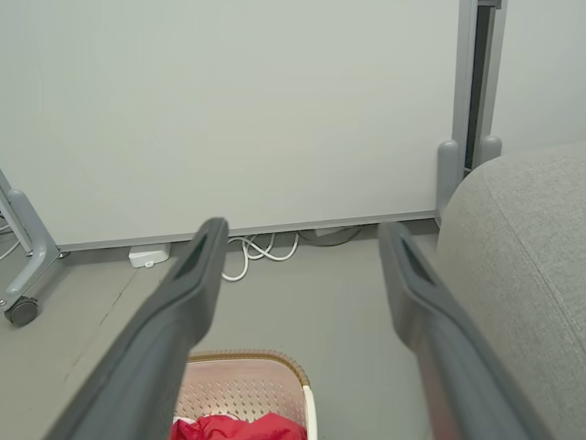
Query: how far is it the spot at (x=70, y=280) to the basket located at (x=247, y=385)
(in meters)
Result: approx. 0.656 m
